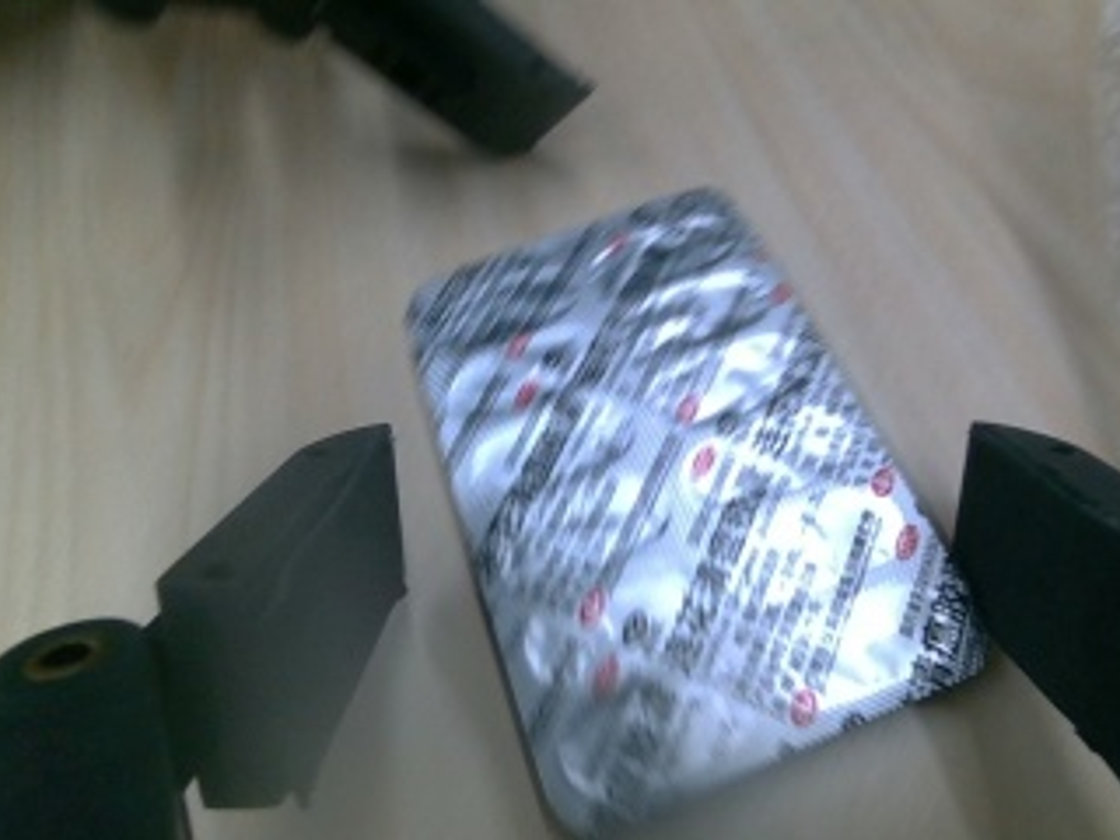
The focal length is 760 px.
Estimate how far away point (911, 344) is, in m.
0.122
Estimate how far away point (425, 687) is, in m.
0.105
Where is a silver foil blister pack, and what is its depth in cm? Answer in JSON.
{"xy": [694, 579], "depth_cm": 10.4}
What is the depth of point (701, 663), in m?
0.099
